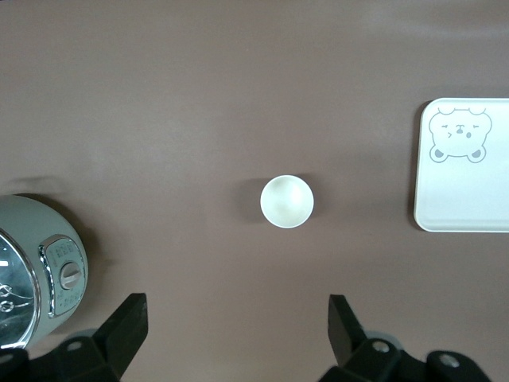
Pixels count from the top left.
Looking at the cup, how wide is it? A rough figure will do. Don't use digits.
three inches
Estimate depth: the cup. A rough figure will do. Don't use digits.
nineteen inches
